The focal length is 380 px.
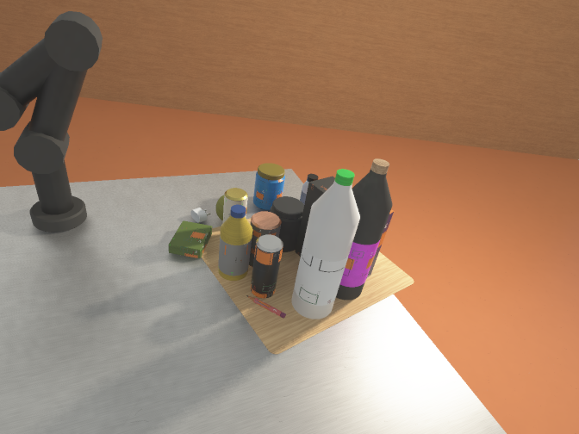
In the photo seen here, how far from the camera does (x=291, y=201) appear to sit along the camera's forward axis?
2.963ft

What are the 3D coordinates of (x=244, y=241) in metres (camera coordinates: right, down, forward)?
(-0.092, 0.050, 0.765)

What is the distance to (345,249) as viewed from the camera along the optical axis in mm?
673

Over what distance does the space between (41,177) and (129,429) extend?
553 millimetres

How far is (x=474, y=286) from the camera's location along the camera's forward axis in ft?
7.316

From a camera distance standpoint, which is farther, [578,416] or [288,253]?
[578,416]

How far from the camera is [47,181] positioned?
31.94 inches

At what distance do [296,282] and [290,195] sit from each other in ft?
1.449

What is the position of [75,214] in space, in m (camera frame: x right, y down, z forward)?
(-0.494, -0.005, 0.872)

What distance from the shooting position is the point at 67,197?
861 millimetres

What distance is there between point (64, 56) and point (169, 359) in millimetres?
569

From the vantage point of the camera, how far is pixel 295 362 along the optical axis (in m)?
0.677

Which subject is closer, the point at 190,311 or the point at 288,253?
the point at 190,311

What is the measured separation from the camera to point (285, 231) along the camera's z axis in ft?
2.884

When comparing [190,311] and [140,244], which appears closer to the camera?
[190,311]

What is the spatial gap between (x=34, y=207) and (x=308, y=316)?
671 mm

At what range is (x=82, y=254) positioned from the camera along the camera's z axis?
2.686 ft
